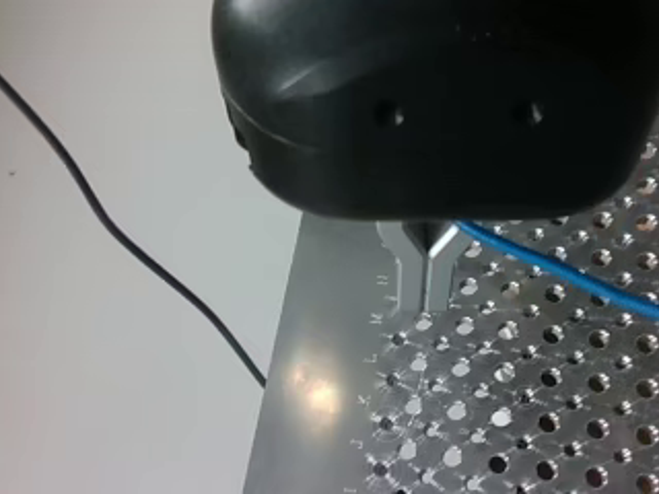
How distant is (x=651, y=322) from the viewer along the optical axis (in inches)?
10.69

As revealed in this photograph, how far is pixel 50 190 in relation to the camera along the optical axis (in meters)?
1.234

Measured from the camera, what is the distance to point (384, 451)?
278 mm

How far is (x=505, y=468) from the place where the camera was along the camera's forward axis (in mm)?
264

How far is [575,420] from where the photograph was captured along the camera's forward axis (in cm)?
26.3

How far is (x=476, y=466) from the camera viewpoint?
266 mm

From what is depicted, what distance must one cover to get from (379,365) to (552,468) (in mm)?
88

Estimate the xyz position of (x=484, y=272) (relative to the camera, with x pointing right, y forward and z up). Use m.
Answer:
(0.076, 0.301, -0.013)

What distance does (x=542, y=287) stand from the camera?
290 millimetres

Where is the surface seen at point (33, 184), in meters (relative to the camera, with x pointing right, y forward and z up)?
(-0.560, 1.248, 0.119)

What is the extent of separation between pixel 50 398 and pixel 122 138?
1.444 feet

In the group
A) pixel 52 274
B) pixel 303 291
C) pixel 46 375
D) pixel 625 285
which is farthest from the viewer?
pixel 52 274

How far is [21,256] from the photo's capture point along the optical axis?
1185 millimetres

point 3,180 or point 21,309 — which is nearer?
point 21,309

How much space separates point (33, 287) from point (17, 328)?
0.076 metres

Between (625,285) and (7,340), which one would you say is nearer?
(625,285)

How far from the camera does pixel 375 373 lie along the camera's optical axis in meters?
0.294

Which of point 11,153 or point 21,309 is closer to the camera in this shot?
point 21,309

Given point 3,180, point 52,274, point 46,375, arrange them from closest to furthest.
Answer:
point 46,375 → point 52,274 → point 3,180

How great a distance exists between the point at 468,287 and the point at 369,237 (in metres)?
0.057

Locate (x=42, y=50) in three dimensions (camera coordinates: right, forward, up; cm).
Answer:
(-52.2, 120.2, 35.8)

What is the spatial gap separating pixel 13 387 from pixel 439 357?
0.990 meters

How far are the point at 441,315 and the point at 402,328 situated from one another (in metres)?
0.020
